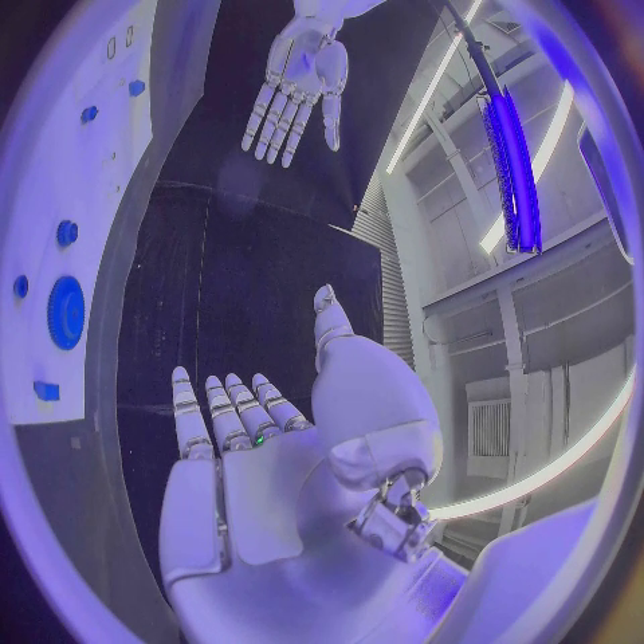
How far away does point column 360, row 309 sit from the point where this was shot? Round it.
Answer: Looks like 40 inches.
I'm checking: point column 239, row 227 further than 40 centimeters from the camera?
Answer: Yes.
